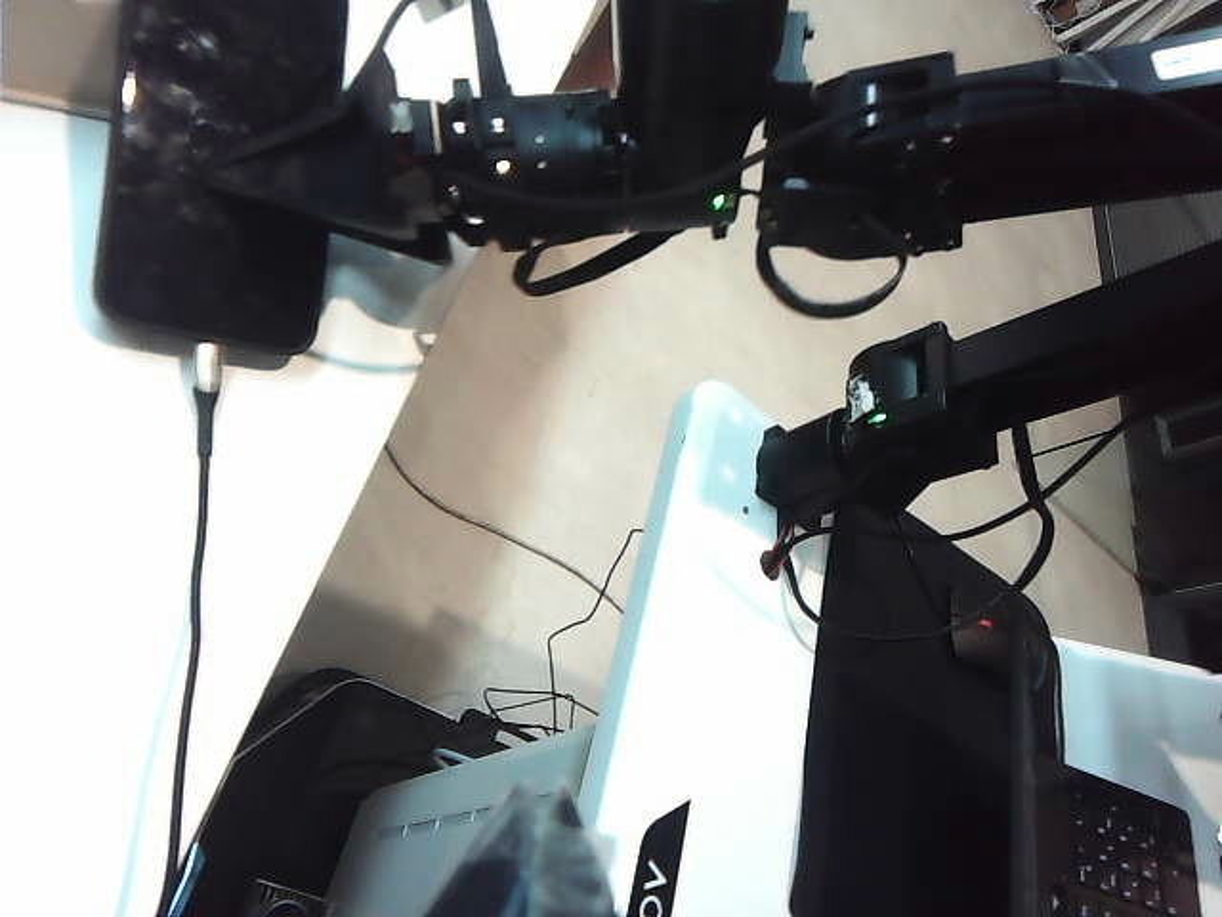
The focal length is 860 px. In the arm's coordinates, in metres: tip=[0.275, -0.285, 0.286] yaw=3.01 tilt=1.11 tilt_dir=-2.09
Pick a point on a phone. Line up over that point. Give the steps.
Phone: at (207, 264)
Spot straight below the gripper: (106, 857)
Error right in the picture: about -0.024 m, after correcting for the viewing angle (in raw pixels, the point is right of the landing spot)
Error up in the picture: about 0.207 m
Picture right, in the arm's axes = (cos(yaw), sin(yaw)) = (cos(3.01), sin(3.01)) = (-0.991, 0.131)
Picture up, in the arm's axes = (-sin(yaw), cos(yaw)) = (-0.131, -0.991)
Move = error right * picture right + error up * picture up = -0.024 * (-0.991, 0.131) + 0.207 * (-0.131, -0.991) = (-0.003, -0.208) m
New position = tip + move = (0.275, -0.285) + (-0.003, -0.208) = (0.272, -0.493) m
Distance to move = sqrt((-0.003)^2 + (-0.208)^2) = 0.208 m
Lined up to begin with (within 0.02 m)? 0.208 >= 0.02, so no
